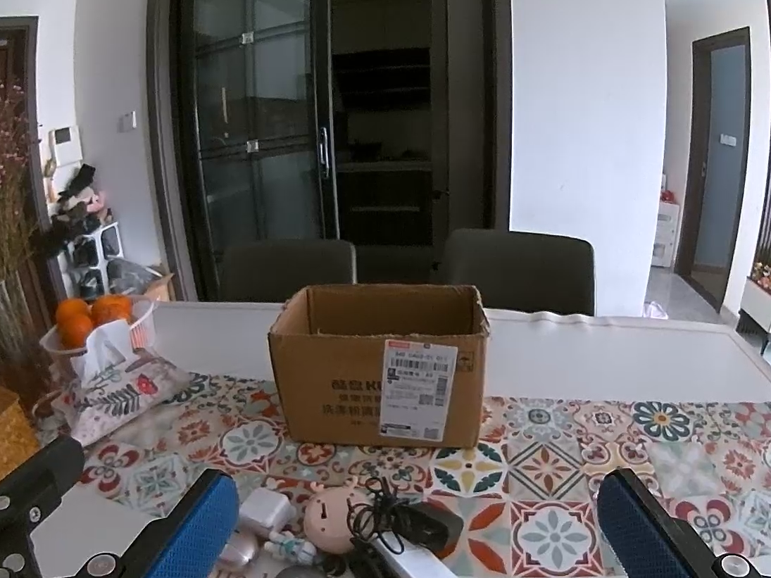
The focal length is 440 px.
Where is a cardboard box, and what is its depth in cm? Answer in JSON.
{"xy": [354, 354], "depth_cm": 45.1}
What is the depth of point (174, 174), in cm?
169.5
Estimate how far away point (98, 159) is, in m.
1.618
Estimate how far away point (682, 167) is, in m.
3.042
